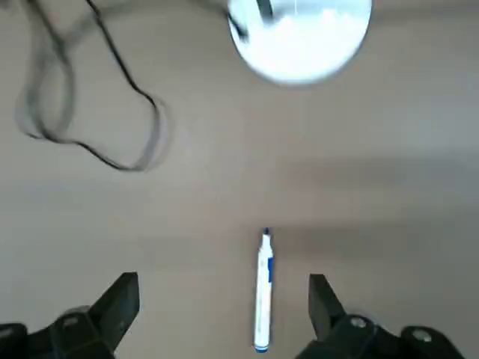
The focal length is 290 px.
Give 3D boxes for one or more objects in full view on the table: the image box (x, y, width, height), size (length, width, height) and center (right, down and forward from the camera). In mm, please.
- white marker pen: [254, 228, 19, 125], [137, 17, 15], [28, 124, 323] mm

